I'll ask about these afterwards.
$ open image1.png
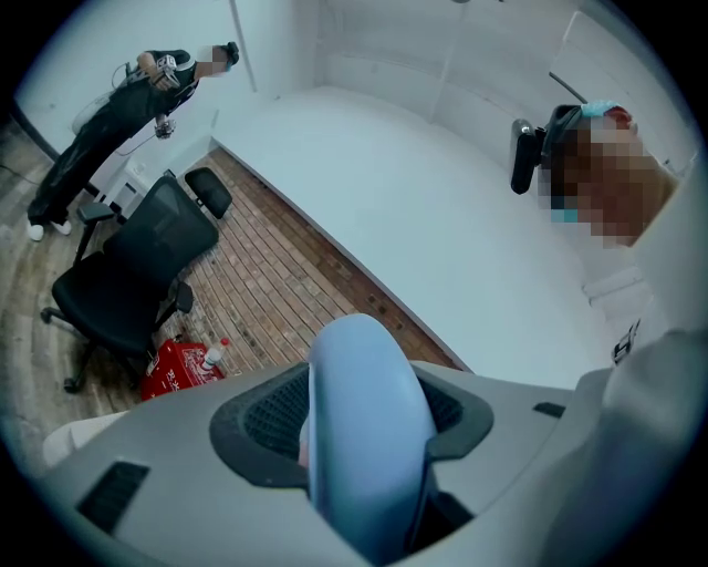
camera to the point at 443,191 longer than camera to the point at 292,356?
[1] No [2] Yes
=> 2
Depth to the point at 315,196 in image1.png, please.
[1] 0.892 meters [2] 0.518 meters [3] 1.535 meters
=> 1
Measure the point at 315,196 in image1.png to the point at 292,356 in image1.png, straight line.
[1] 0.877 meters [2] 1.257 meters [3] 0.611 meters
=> 1
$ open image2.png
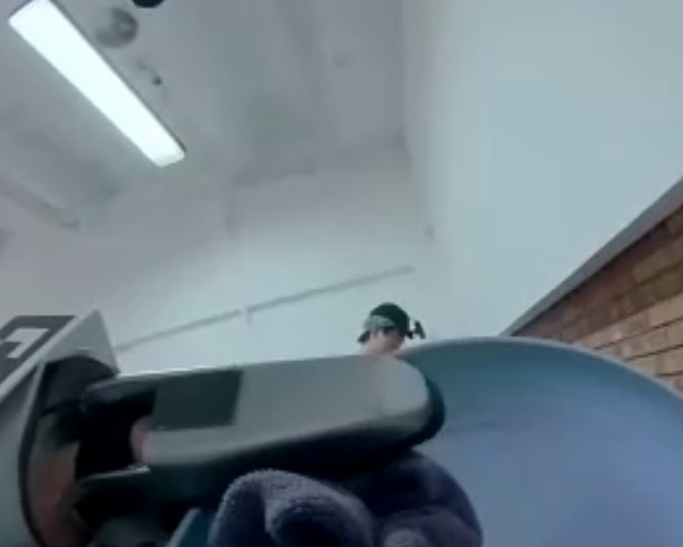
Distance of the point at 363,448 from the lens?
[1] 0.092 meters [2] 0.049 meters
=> 1
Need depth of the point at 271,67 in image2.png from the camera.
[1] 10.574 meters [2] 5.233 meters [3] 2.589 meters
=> 3
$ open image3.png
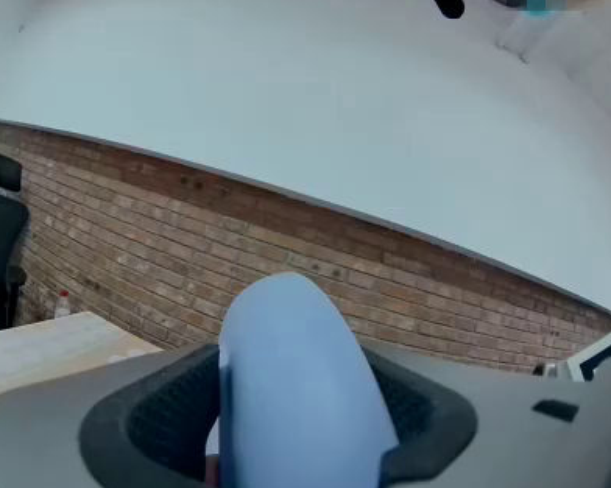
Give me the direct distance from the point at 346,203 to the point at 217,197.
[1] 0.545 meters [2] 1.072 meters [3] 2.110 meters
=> 1
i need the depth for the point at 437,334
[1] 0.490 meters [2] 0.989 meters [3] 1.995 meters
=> 2
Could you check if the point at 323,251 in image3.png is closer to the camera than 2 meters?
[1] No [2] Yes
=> 2
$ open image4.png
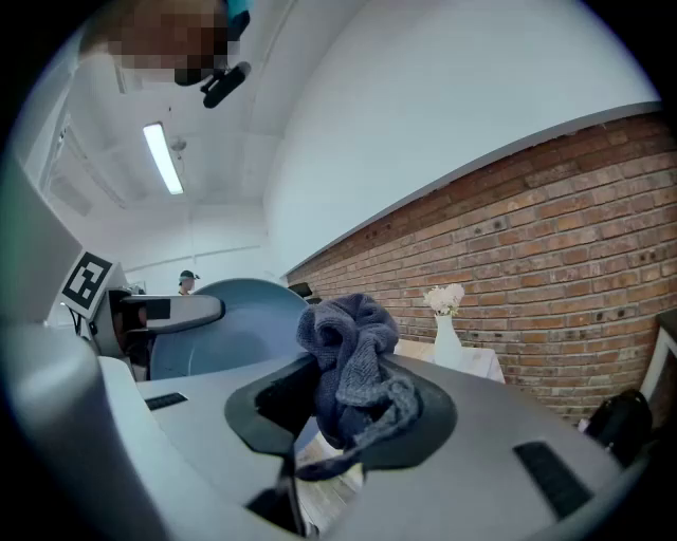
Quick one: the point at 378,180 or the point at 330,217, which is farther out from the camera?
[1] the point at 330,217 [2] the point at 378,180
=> 1
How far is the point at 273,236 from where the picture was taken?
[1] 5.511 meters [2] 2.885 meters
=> 2
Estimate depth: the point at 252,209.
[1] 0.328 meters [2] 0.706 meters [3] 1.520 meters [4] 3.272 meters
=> 4
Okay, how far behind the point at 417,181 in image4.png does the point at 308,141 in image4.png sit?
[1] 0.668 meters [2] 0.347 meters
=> 1
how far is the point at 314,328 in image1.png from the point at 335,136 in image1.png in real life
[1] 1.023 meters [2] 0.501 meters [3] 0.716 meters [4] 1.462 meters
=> 4
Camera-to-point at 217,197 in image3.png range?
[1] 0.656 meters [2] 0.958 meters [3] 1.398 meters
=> 2
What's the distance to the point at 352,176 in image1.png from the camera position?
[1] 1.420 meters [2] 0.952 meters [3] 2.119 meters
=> 2
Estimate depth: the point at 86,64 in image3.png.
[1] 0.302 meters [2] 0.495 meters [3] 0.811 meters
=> 3
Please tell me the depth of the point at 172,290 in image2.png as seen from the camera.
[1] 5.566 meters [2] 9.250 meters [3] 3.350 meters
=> 3
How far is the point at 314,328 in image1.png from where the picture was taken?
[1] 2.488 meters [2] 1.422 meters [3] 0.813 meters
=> 3
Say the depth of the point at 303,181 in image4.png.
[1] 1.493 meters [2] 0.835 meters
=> 1
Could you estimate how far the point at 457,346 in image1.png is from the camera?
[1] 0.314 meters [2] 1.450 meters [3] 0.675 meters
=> 3
